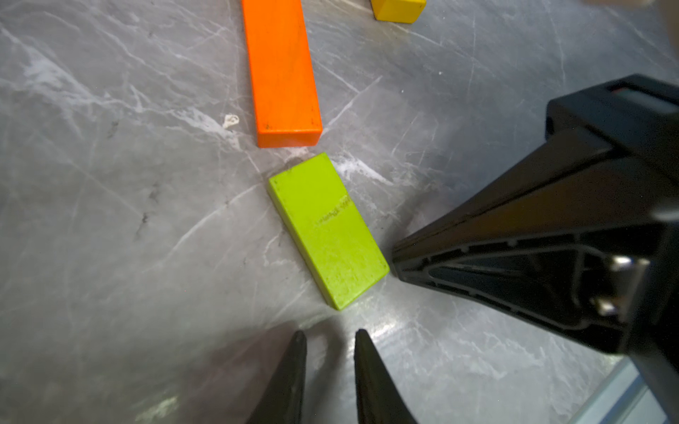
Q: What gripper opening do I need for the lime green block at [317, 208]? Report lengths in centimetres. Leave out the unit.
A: 2.9
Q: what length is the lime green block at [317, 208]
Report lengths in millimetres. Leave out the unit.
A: 57
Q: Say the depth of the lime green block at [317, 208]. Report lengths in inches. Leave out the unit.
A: 4.0
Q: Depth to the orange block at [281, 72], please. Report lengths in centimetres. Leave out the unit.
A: 10.8
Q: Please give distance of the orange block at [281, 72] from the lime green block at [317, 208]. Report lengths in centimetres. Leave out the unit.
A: 6.0
